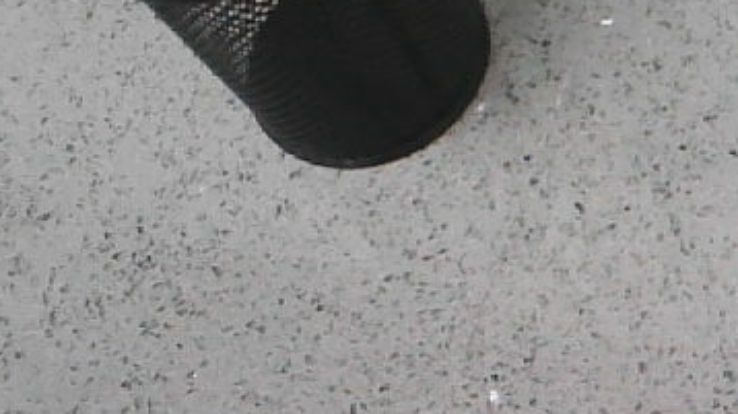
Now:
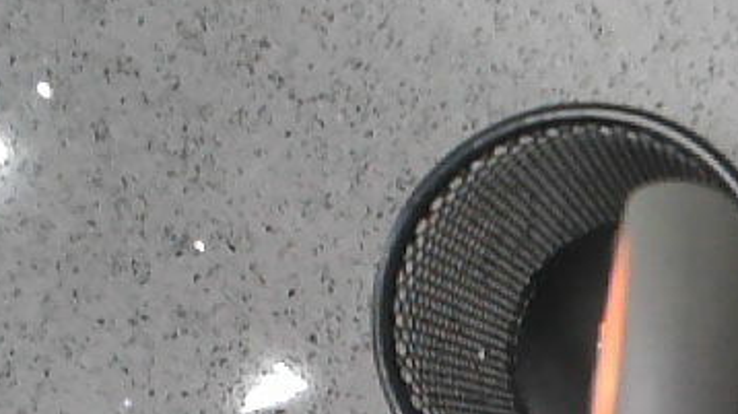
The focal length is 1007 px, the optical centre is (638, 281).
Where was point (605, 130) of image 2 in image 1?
out of view
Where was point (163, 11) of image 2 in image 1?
out of view
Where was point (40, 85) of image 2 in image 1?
out of view
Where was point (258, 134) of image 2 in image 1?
out of view
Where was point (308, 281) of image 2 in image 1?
[57, 104]
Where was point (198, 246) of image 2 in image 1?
out of view
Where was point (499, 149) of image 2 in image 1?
out of view
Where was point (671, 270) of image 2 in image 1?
out of view
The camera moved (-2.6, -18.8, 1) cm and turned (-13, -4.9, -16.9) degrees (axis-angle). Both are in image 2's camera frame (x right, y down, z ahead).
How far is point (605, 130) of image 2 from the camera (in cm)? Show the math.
Same point in image 1: out of view, so can't triangulate
Depth ≈ 23.3 cm
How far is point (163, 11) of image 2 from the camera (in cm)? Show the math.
Same point in image 1: out of view, so can't triangulate
Depth ≈ 34.9 cm
